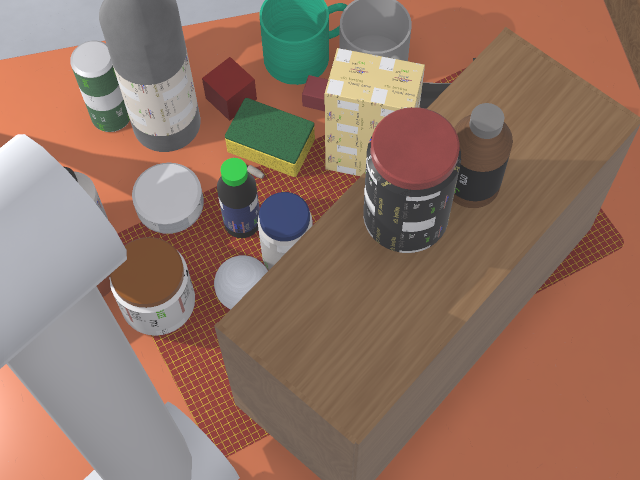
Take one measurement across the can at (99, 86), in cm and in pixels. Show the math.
Real size: about 4.7 cm
Opposite edges: (81, 93), (117, 81)
Apparent size = sqrt((117 - 81)^2 + (93 - 81)^2) = 38 px
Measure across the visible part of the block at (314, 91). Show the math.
Real size: about 4.0 cm
Opposite edges: (312, 108), (316, 77)
Apparent size = sqrt((316 - 312)^2 + (108 - 77)^2) = 31 px
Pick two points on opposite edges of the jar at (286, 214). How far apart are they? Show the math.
Real size: about 6.9 cm
Opposite edges: (260, 242), (302, 199)
Apparent size = sqrt((302 - 260)^2 + (242 - 199)^2) = 60 px
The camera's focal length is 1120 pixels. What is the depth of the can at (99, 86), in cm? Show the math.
Depth = focal length * real size / apparent size = 1120 * 4.7 / 38 = 138.5 cm
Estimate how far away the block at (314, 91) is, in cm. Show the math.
Depth = focal length * real size / apparent size = 1120 * 4.0 / 31 = 144.5 cm
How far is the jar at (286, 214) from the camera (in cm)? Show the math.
Depth = focal length * real size / apparent size = 1120 * 6.9 / 60 = 128.8 cm
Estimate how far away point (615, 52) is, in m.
1.488
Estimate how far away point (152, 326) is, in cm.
128.9
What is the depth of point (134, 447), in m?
0.945
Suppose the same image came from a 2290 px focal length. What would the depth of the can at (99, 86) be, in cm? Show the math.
Depth = focal length * real size / apparent size = 2290 * 4.7 / 38 = 283.2 cm
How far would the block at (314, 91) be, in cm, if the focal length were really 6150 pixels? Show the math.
Depth = focal length * real size / apparent size = 6150 * 4.0 / 31 = 793.5 cm
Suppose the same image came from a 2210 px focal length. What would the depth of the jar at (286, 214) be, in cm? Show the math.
Depth = focal length * real size / apparent size = 2210 * 6.9 / 60 = 254.2 cm
